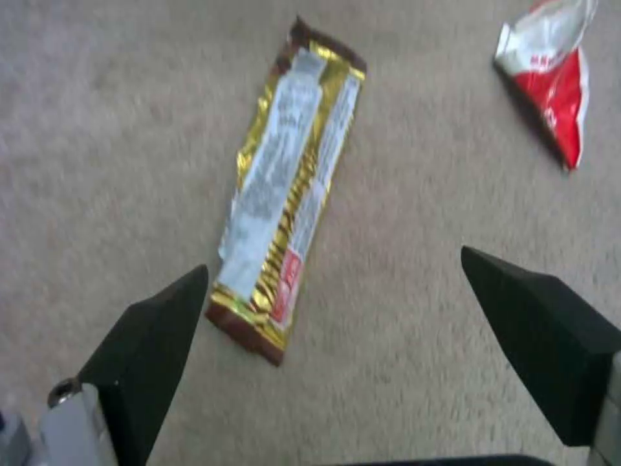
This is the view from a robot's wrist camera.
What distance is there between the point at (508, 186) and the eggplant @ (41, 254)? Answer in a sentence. I can't see the eggplant here.
how far away is the yellow-black snack wrapper from the camera in this shot
Answer in a sentence. Measured from the camera, the yellow-black snack wrapper is 20.6 cm away.
Range to the point at (432, 387)? Answer in a sentence. The z-distance from the camera to the point at (432, 387) is 20.5 cm.
I want to know how far the red-white packet @ (556, 98) is from the camera. Answer in a sentence. The distance between the camera and the red-white packet @ (556, 98) comes out to 30.3 cm.
